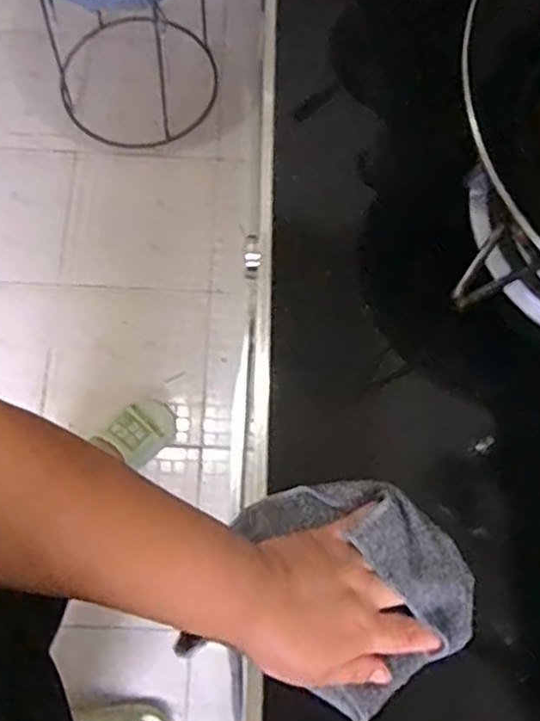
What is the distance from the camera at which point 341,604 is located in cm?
43.6

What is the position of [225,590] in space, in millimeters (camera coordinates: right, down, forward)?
(-26, 129, 411)

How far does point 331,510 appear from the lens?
49.5cm

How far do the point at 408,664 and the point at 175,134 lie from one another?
48.62 inches

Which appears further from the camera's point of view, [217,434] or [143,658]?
[217,434]

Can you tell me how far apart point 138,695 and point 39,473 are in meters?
0.964

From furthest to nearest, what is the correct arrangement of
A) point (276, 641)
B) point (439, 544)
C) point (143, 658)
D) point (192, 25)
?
point (192, 25)
point (143, 658)
point (439, 544)
point (276, 641)

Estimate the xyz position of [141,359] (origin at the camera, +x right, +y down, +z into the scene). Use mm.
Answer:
(-258, -6, 1369)

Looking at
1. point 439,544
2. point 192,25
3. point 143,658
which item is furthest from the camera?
point 192,25

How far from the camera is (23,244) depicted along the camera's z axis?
140.7 cm

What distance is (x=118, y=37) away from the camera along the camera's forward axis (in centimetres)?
145.3

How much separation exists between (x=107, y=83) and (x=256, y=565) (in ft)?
4.325

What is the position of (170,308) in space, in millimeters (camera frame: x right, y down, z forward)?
(-202, -108, 1375)

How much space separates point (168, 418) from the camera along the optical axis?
1277 mm

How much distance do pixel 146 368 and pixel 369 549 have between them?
3.164 feet

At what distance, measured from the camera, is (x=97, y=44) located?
4.794 feet

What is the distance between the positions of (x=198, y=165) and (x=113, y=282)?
31.0 cm

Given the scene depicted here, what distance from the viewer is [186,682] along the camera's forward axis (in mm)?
1213

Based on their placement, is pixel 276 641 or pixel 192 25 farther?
pixel 192 25

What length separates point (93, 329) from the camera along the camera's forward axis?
1372 mm

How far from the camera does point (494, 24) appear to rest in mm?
540

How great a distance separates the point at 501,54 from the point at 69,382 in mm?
1032
